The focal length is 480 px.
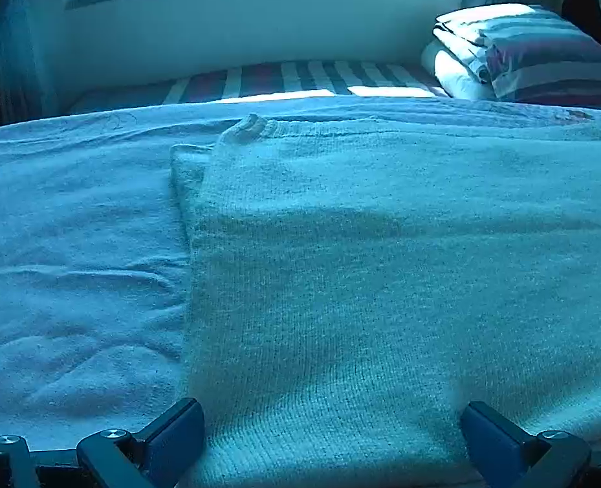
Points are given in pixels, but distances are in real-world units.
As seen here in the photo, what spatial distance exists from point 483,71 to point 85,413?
135.1 cm

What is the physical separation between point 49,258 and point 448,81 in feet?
4.675

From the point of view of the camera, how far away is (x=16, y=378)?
0.203 m

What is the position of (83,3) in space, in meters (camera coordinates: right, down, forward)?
(-0.825, -0.924, 1.522)

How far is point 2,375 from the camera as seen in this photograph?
20.5cm

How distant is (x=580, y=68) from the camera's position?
44.52 inches

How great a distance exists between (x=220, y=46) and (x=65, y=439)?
1.765 metres

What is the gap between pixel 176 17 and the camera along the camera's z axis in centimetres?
162.3

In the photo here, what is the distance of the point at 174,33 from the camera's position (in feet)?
5.435

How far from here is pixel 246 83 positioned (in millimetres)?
1622

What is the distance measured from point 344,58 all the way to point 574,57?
2.954ft

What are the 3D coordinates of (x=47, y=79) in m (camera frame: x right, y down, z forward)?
(-0.964, -0.647, 1.578)

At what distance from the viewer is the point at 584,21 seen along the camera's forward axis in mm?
1480

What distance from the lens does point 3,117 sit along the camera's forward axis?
153.0cm

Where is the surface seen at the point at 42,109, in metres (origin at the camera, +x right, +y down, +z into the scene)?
(-0.956, -0.519, 1.553)

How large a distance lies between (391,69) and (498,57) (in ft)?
1.877

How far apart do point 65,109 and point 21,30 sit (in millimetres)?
384

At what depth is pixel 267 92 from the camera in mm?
1525
